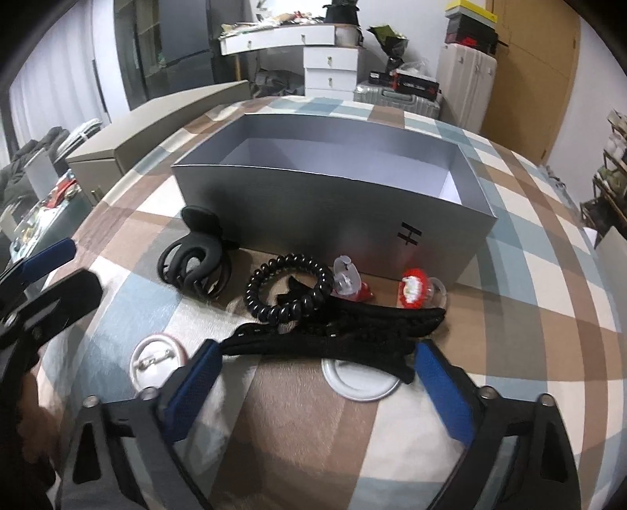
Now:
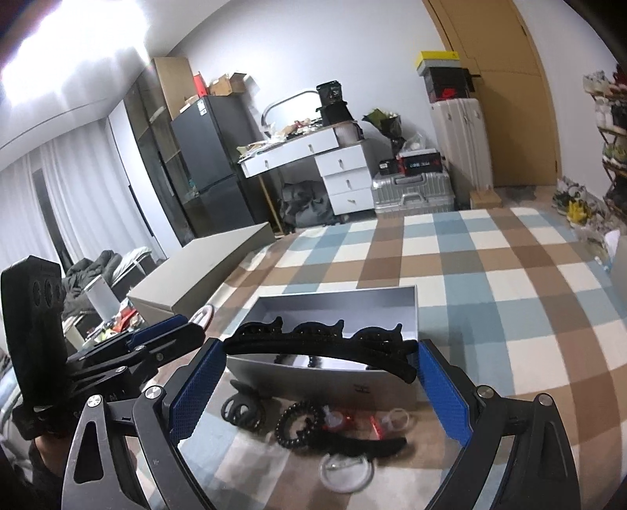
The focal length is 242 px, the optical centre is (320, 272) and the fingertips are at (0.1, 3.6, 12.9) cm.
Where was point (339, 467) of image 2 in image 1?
[352, 365]
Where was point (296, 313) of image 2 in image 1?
[288, 143]
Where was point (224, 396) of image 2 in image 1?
[166, 242]
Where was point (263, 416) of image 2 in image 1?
[226, 273]
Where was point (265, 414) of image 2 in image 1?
[229, 269]
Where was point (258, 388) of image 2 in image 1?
[221, 220]
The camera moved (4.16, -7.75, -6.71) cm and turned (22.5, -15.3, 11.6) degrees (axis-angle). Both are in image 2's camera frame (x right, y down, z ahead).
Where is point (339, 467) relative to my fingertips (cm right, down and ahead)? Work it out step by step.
Same point in image 1: (352, 365)
Lens distortion: large, but it has little effect on this depth
Corrected for the turn = (352, 365) rotated by (-22.5, 15.3, -11.6) degrees = (482, 499)
Shift in x = 482 - 339 = 143 px
Pixels from centre = 482 - 320 = 162 px
Depth = (focal length × move right - pixels from centre × move ahead) / shift = (242 × 4.16 - 162 × (-6.71)) / 143 = (1006.72 - (-1087.02)) / 143 = 2093.74 / 143 = 14.6 cm
Right of the camera ≈ 1.4 cm
Down from the camera ≈ 15.5 cm
From the fingertips = (right, down, depth) - fingertips = (1.4, 15.5, 14.6) - (0.1, 3.6, 12.9) = (1.3, 11.9, 1.7) cm
Would the fingertips close on that exact spot? no
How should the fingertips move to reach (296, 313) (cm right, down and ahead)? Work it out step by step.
Same point in image 1: (288, 143)
Lens distortion: too large to triangulate
Depth ≈ 28.7 cm
Right of the camera = (x - centre x) × depth / focal length = (296 - 320) × 28.7 / 242 = -2.8 cm
Down from the camera = (y - centre y) × depth / focal length = (313 - 272) × 28.7 / 242 = 4.9 cm
From the fingertips = (right, down, depth) - fingertips = (-2.8, 4.9, 28.7) - (0.1, 3.6, 12.9) = (-2.9, 1.3, 15.8) cm
Would the fingertips close on that exact spot? no
